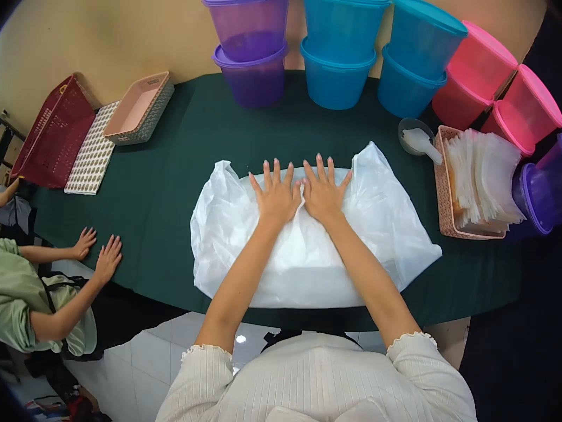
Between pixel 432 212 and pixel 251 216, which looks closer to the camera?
pixel 251 216

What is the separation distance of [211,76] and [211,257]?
0.689 meters

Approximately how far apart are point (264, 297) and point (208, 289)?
106 mm

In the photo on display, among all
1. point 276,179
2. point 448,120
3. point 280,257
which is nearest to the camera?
point 280,257

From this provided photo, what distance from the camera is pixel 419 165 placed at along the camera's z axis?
1.692 ft

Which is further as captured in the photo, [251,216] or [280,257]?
[251,216]

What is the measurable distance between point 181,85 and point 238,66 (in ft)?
1.379

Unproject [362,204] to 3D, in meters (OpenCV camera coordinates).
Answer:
(0.158, -0.013, 0.399)

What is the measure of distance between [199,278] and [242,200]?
17.2cm

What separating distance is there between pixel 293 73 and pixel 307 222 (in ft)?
1.770

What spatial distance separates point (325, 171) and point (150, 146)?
1.895ft

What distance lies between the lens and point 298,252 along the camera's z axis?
1.155 ft

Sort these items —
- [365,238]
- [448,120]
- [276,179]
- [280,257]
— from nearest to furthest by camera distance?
[280,257] → [365,238] → [276,179] → [448,120]

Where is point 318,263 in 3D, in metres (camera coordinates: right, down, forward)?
(0.062, 0.086, 0.343)

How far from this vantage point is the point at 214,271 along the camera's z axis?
371 mm

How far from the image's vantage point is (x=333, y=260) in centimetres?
35.1

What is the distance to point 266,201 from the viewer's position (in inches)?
15.97

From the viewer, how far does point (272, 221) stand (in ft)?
1.235

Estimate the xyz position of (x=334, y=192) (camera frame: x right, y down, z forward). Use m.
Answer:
(0.109, -0.038, 0.428)

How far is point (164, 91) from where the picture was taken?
0.655 meters

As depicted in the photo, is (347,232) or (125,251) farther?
(125,251)

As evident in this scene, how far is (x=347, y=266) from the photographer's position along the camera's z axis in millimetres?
350

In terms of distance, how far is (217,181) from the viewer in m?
0.404
